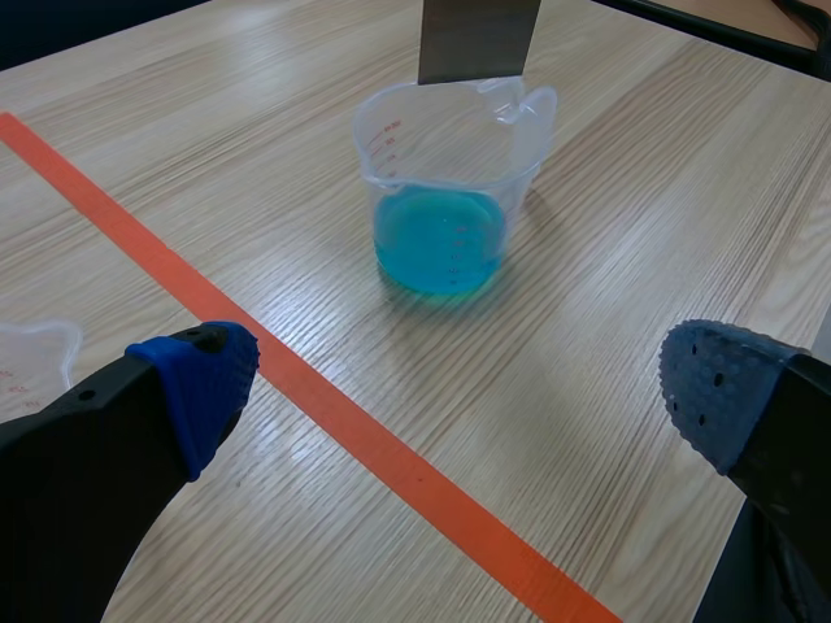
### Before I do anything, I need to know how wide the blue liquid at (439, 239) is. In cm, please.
roughly 6.9 cm

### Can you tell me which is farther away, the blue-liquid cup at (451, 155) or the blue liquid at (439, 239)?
Farther: the blue-liquid cup

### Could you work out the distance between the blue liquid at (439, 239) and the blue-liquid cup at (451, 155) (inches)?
Just about 3.1 in.

